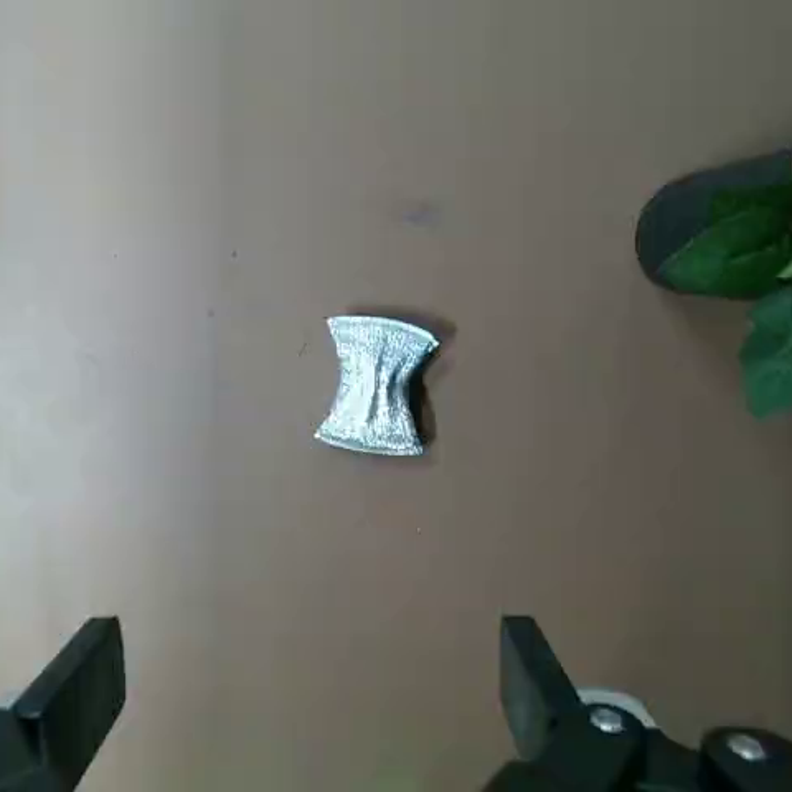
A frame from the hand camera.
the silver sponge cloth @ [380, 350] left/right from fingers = 3.1 centimetres to the right
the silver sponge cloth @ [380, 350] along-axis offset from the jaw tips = 40.2 centimetres
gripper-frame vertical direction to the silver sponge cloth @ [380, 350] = up
